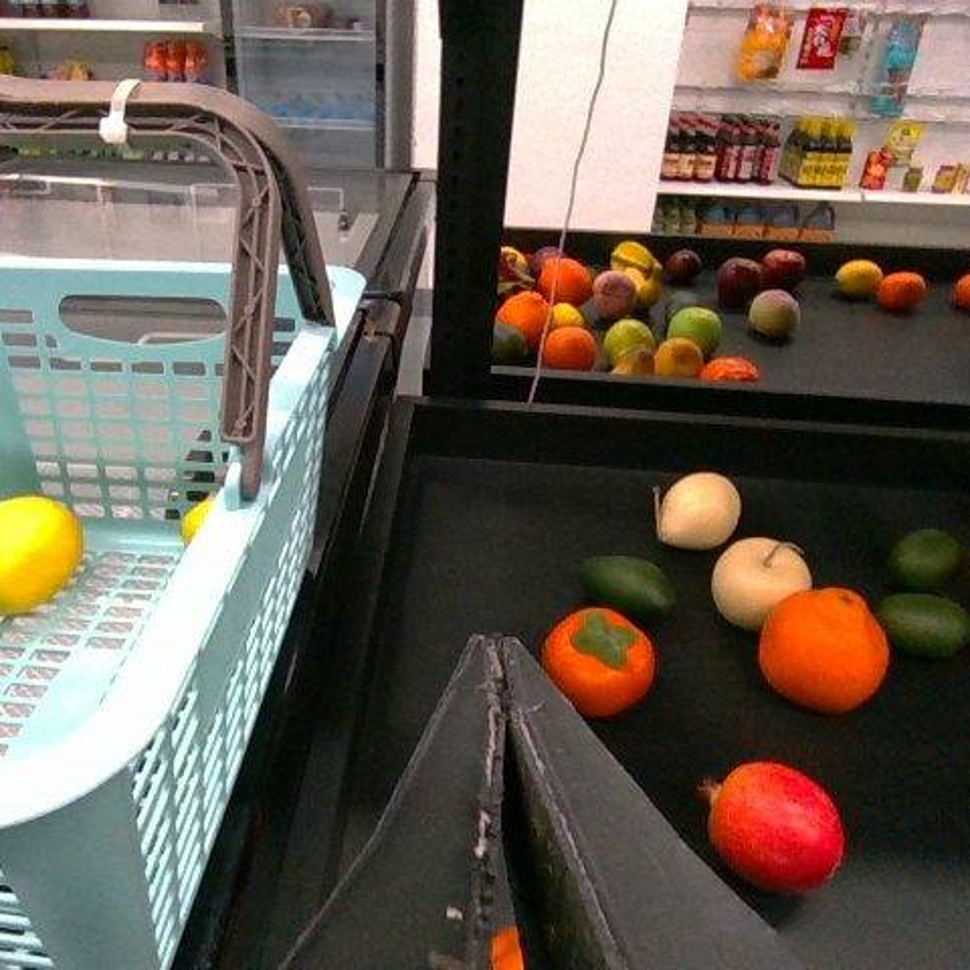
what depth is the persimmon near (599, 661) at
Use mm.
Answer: Roughly 619mm from the viewpoint.
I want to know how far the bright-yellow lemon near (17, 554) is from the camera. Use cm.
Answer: Maybe 46.4cm.
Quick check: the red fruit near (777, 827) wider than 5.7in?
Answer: Nope.
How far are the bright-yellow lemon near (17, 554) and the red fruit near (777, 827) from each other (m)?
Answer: Straight line: 0.487m.
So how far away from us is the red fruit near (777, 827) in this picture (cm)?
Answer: It's 49.7cm away.
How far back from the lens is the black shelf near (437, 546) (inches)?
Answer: It's 32.6in away.
